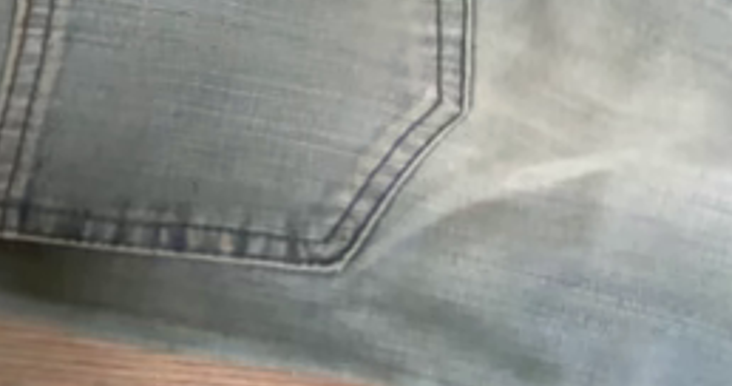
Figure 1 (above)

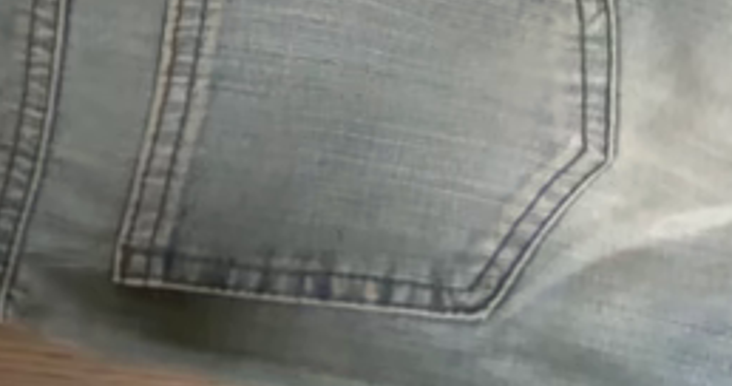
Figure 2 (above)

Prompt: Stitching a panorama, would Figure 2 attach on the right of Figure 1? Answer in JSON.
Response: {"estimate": "no"}

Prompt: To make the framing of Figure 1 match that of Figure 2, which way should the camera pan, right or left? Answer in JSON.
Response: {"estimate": "left"}

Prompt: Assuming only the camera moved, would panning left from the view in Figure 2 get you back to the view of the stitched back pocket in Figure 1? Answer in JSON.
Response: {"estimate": "no"}

